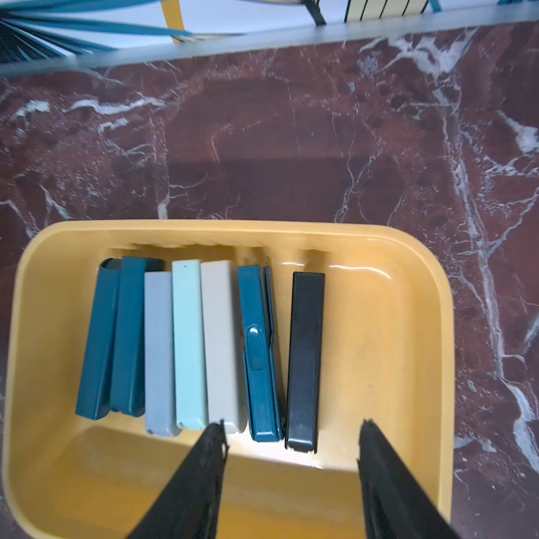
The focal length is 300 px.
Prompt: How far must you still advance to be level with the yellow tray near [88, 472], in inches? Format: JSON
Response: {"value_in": 4.8}

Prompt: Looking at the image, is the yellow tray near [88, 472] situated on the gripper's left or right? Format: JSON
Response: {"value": "left"}

